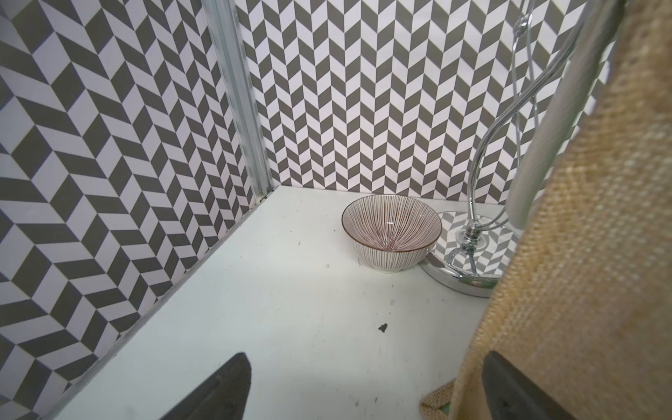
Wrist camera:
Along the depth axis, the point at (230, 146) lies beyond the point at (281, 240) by 9.9cm.
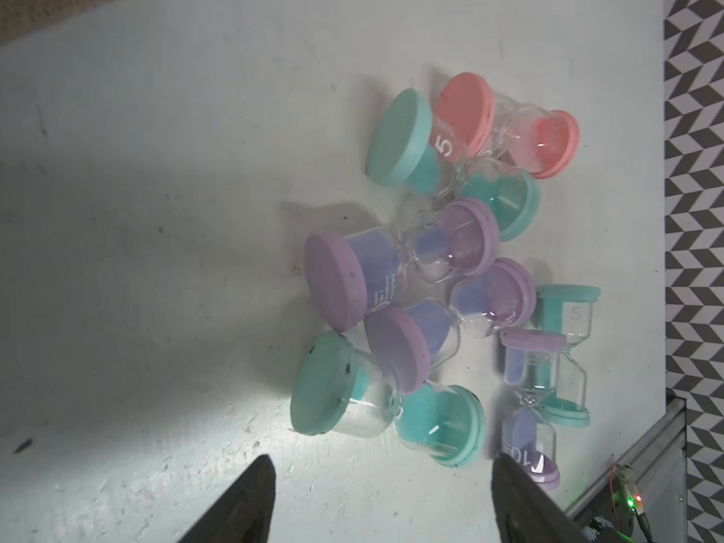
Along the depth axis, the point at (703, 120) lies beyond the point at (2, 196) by 31.8cm.
